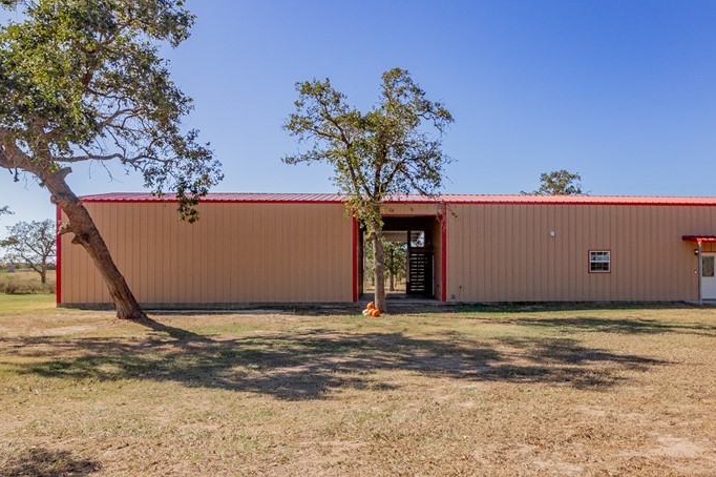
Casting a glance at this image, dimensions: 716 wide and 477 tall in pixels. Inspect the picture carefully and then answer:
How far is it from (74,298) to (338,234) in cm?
978

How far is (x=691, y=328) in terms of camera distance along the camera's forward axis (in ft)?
36.8

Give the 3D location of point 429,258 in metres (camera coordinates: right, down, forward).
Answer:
(3.46, 1.01, 23.00)

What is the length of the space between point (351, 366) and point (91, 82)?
34.4ft

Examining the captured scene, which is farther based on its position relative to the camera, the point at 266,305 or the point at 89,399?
the point at 266,305

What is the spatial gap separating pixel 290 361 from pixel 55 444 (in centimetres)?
401

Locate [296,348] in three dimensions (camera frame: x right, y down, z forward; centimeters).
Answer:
(-114, 214, 963)

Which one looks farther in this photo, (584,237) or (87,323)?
(584,237)

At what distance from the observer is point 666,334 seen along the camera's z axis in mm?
10297

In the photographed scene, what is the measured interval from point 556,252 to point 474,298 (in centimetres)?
362

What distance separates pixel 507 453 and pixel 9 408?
5550mm

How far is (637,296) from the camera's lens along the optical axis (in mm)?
18129

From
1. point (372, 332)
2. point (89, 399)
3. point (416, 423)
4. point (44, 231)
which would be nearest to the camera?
point (416, 423)

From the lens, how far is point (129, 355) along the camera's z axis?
30.4ft

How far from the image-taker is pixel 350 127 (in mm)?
15088

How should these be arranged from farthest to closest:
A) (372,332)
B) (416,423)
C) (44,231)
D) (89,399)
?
(44,231) > (372,332) > (89,399) > (416,423)

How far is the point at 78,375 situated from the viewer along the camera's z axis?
24.9 ft

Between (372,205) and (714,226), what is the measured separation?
1389 cm

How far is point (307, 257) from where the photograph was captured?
18.6 metres

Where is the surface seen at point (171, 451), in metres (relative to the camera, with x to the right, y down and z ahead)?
(-1.55, 1.80, 4.26)

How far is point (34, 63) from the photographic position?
11.3m

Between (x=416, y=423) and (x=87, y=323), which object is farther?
(x=87, y=323)

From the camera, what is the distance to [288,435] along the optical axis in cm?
455
